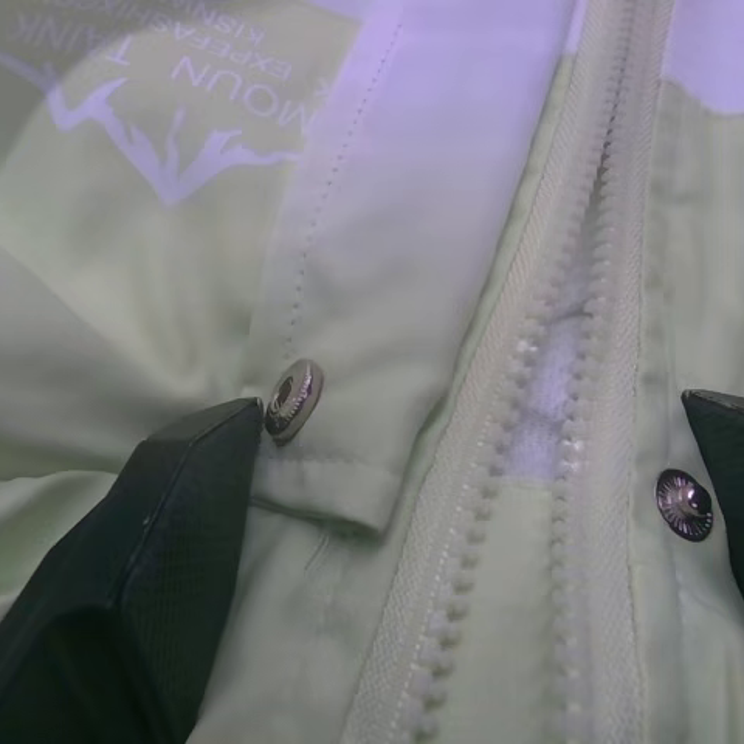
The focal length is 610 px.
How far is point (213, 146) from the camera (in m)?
0.111
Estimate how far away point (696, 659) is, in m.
0.078
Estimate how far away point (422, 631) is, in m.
0.077
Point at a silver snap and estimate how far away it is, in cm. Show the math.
Position in the image: (684, 499)
Endpoints: (659, 479), (710, 531)
Size in pixels = √((710 - 659)² + (531 - 479)²) = 73 px
True size ≈ 1.1 cm
Distance = focal length · true size / size in pixels = 610 · 1.1 / 73 = 9.2 cm
